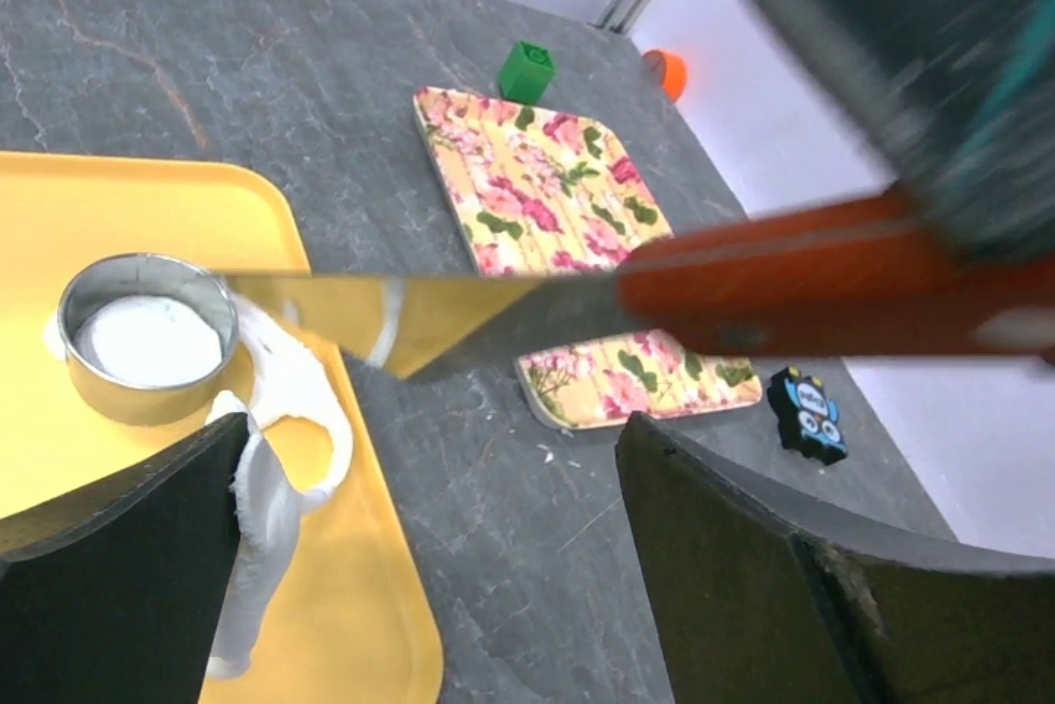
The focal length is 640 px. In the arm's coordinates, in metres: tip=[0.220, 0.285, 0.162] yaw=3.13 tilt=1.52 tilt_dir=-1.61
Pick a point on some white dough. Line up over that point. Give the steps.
White dough: at (148, 341)
Where the gripper would land: (434, 425)
Gap right in the image ≈ -0.075 m
Gap up in the image ≈ 0.095 m
Image right, in the arm's axes = (cos(yaw), sin(yaw)) = (cos(3.13), sin(3.13)) = (-1.000, 0.012)
Image up, in the arm's axes = (-sin(yaw), cos(yaw)) = (-0.012, -1.000)
Move = gap right · image right + gap up · image up = -0.075 · (-1.000, 0.012) + 0.095 · (-0.012, -1.000) = (0.074, -0.096) m
New position = tip + move = (0.220, 0.285) + (0.074, -0.096) = (0.294, 0.189) m
Length of the move = √(0.074² + (-0.096)²) = 0.121 m
Lined up already (within 0.02 m)? 0.121 ≥ 0.02, so no
